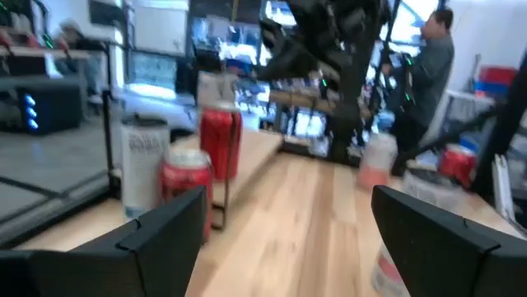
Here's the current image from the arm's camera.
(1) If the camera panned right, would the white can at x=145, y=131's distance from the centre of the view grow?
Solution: Yes
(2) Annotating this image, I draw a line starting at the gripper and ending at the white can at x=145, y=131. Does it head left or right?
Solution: Left
